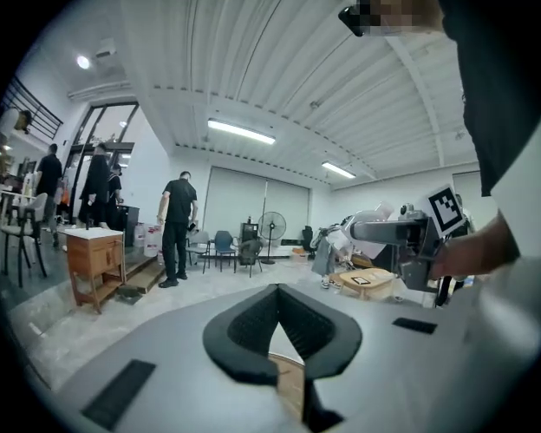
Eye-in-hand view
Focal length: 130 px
closer to camera (the spot at pixel (173, 234) vs the spot at pixel (290, 158)): The spot at pixel (173, 234).
sensor-to-spot at pixel (218, 172) distance: 353cm.
distant one of the spot at pixel (340, 192), the spot at pixel (293, 275): The spot at pixel (340, 192).
camera range to the spot at pixel (387, 174): 277cm.
the spot at pixel (310, 227) camera range: 422cm.
the spot at pixel (218, 172) distance from the spot at pixel (290, 158): 208cm.
